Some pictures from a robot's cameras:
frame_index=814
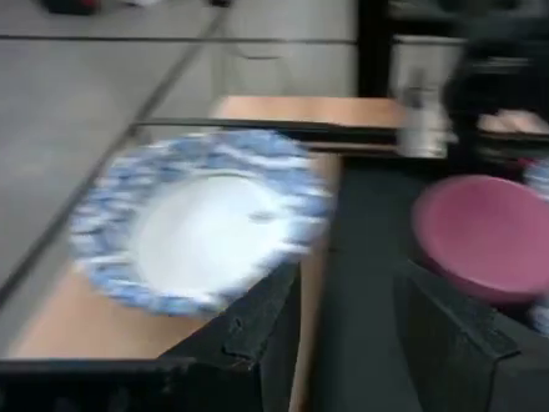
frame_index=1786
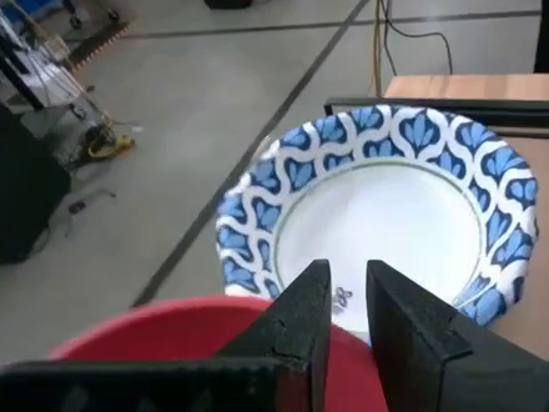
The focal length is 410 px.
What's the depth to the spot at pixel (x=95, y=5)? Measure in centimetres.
421.9 centimetres

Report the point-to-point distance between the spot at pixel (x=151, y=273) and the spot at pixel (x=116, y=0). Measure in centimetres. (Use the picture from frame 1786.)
344.8 centimetres

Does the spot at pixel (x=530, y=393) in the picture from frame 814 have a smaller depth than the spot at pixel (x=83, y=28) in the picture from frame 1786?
Yes

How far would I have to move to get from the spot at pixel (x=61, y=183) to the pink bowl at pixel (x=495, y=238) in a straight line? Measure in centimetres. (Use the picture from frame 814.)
202.6 centimetres

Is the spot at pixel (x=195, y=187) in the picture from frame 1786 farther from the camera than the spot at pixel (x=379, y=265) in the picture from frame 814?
Yes

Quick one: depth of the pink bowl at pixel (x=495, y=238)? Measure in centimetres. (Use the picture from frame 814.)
40.8 centimetres

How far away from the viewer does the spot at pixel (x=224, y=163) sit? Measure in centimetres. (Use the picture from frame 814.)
33.7 centimetres

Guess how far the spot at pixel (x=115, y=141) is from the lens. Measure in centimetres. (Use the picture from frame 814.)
218.0 centimetres

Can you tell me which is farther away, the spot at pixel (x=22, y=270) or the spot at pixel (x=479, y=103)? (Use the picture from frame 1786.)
The spot at pixel (x=22, y=270)

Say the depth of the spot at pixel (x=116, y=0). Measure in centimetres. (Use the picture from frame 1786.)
410.5 centimetres

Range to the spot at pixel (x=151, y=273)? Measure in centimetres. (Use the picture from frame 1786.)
175.9 centimetres

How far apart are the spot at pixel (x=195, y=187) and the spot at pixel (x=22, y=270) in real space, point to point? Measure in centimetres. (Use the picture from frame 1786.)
91.1 centimetres

